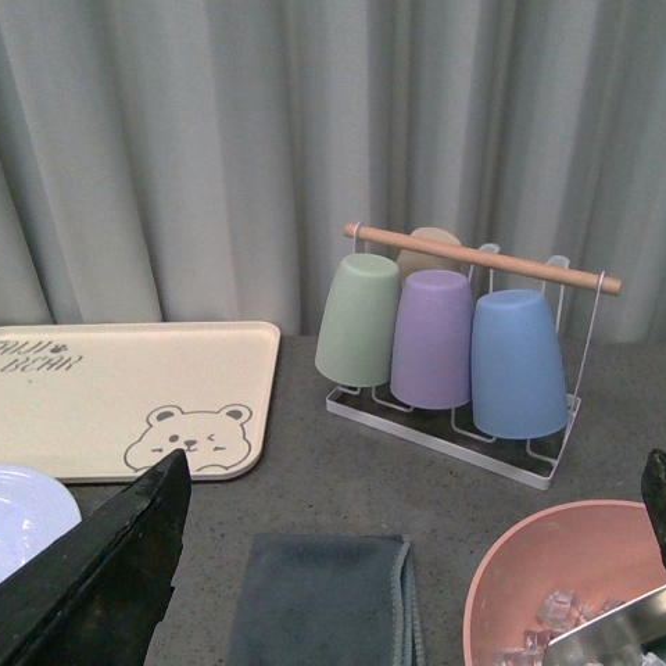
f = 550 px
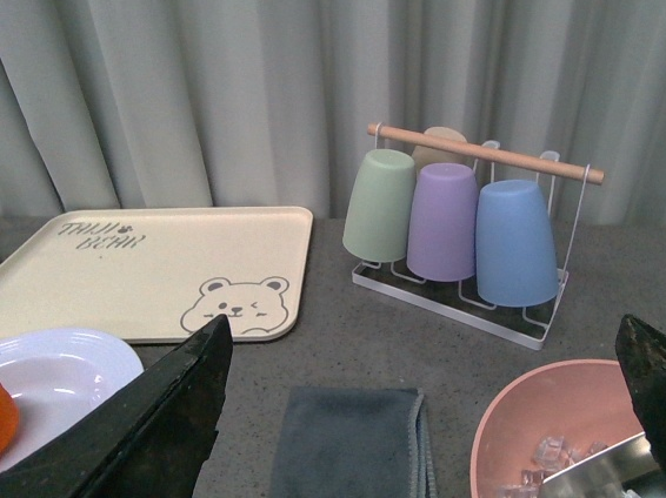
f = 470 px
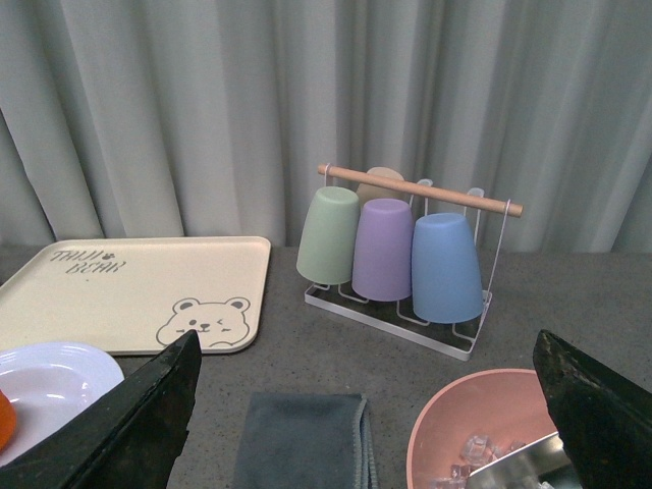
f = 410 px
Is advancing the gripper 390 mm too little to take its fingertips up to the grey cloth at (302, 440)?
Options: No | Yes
No
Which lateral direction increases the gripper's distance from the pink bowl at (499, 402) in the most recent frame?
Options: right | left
left
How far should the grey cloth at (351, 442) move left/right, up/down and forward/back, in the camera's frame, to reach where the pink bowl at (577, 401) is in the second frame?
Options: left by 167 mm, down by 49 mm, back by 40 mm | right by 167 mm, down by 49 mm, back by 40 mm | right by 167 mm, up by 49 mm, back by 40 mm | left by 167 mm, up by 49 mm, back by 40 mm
right by 167 mm, up by 49 mm, back by 40 mm
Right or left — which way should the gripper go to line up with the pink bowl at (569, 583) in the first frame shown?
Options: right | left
right
